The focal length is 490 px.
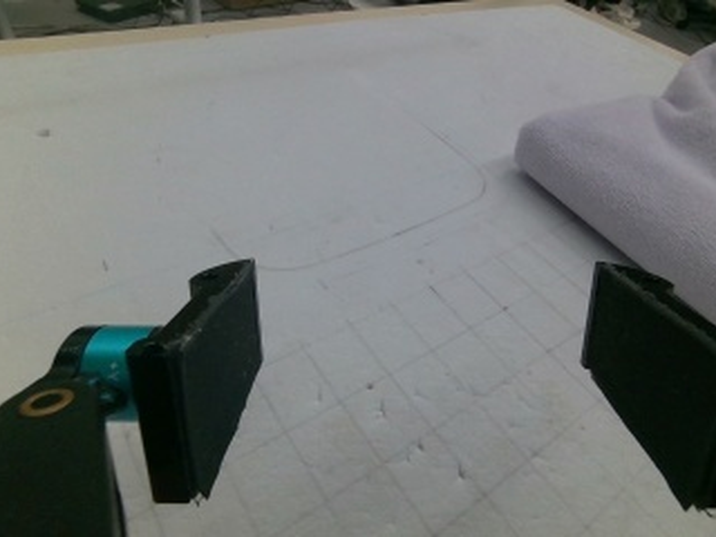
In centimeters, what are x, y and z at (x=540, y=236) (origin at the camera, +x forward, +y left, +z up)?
(23.1, -8.8, 1.6)

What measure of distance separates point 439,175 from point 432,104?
82 millimetres

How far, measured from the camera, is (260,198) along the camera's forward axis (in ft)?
0.74

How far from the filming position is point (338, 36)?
0.37 metres

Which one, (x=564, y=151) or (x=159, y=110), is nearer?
(x=564, y=151)

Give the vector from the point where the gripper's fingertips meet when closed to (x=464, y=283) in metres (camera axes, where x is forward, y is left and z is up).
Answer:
(0.089, -0.031, 0.001)

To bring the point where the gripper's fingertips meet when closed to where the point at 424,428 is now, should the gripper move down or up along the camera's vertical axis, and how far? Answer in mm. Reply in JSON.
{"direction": "down", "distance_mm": 44}

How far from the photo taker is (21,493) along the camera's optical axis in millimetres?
48

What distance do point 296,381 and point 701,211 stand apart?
18.3cm

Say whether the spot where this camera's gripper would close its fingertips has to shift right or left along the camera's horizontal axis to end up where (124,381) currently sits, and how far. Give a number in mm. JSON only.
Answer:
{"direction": "left", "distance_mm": 49}

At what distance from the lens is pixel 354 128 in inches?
11.02

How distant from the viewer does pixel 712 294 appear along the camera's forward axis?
19.0cm

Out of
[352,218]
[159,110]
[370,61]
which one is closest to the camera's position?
[352,218]

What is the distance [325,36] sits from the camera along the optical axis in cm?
37.1

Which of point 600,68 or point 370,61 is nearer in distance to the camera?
point 370,61

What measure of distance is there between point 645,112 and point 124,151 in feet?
0.89

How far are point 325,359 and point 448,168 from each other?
0.14 m

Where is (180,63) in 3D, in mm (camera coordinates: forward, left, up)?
(309, 112, 129)

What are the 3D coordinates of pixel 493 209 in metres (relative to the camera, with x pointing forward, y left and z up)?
(0.241, -0.068, 0.030)

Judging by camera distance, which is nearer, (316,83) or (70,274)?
(70,274)

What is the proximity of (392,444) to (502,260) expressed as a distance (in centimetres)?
10.3

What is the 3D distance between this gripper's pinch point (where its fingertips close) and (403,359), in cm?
6.4

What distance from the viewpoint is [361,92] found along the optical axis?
0.31m

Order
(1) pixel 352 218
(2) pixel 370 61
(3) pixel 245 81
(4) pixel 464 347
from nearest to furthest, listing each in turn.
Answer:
(4) pixel 464 347, (1) pixel 352 218, (3) pixel 245 81, (2) pixel 370 61

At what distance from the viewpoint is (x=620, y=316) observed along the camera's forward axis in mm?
89

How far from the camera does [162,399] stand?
0.219 ft

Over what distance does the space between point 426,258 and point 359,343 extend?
55 millimetres
